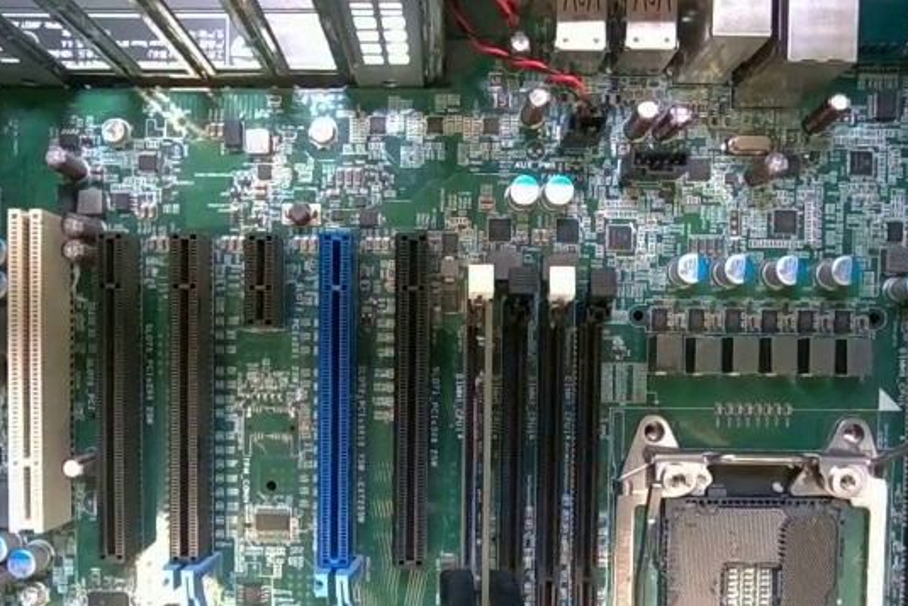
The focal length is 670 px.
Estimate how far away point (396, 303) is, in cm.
18.5
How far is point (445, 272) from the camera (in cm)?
18.7
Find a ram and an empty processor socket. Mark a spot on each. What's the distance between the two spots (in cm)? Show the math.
Ram: pixel (481, 484), depth ≈ 18.8 cm
Empty processor socket: pixel (751, 567), depth ≈ 18.7 cm
Difference in the image plane ≈ 8.0 cm
Depth difference = 18.8 - 18.7 = 0.1 cm
Total distance = √(difference in the image plane² + depth difference²) = √(8.0² + 0.1²) = 8.0 cm
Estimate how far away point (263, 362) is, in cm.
19.0
